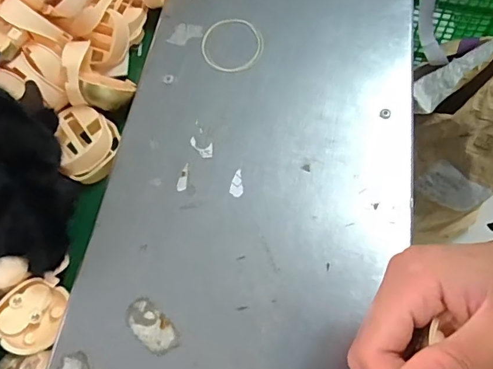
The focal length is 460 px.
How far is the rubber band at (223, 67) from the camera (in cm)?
42.1
